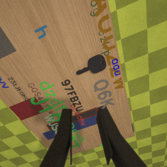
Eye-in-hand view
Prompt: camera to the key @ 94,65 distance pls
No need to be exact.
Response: 0.16 meters

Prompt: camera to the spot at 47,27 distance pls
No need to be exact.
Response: 0.13 meters

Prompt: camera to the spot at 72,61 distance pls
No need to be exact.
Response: 0.15 meters

